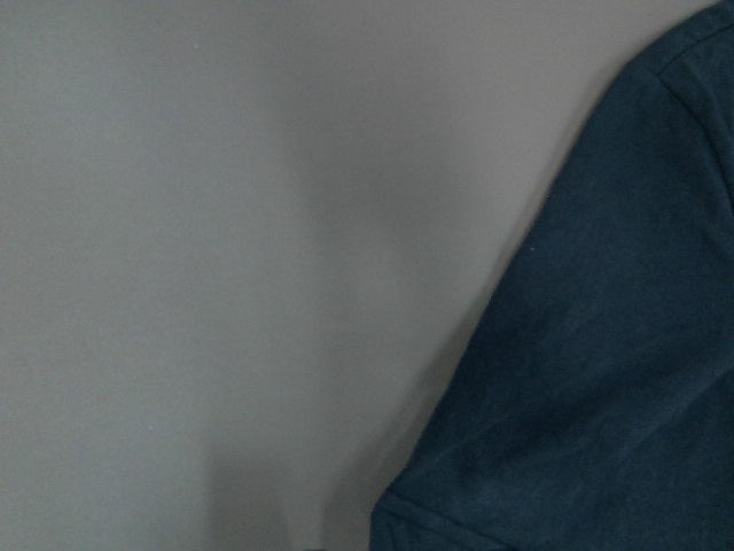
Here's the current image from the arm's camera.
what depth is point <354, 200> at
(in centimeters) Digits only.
21.7
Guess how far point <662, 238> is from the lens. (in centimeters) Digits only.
23.7
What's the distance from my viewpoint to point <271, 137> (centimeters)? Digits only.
21.7
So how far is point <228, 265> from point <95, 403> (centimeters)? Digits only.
6.7
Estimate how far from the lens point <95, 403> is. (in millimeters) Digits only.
188
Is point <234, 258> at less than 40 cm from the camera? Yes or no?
yes
